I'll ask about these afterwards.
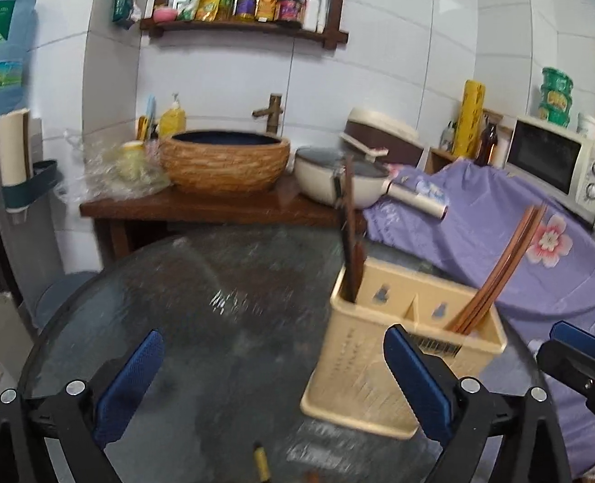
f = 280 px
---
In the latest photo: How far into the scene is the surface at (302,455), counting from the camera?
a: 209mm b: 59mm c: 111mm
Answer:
a
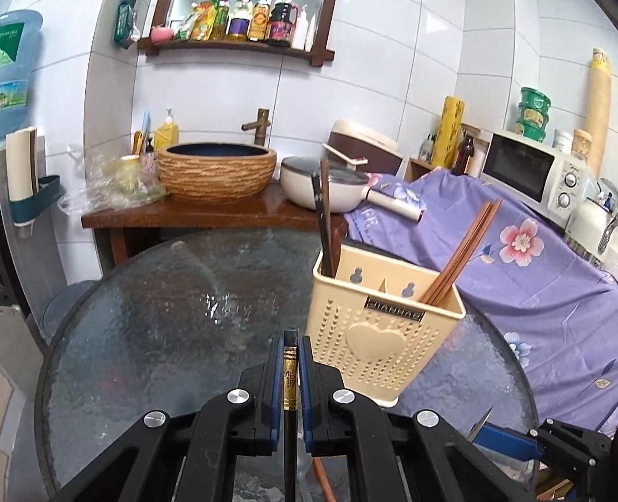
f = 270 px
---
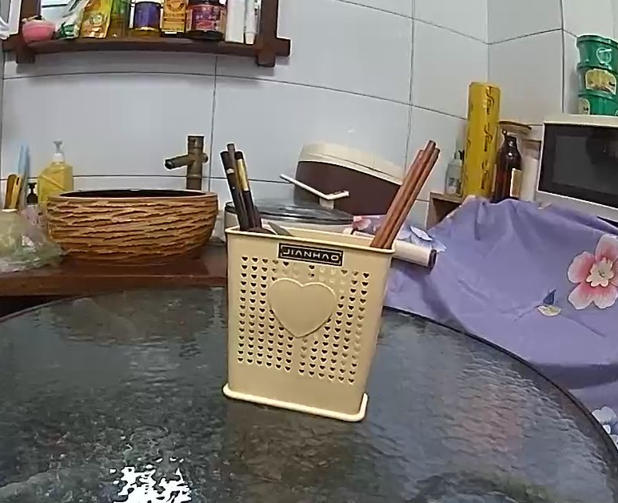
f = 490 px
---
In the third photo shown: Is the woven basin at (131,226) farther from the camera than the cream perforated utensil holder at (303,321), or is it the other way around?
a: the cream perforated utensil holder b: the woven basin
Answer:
b
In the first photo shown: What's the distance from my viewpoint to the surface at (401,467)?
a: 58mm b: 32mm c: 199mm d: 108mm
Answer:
c
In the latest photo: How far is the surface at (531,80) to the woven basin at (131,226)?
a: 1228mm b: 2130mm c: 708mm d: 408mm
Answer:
a
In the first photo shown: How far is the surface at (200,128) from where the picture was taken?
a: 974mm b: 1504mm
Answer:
a
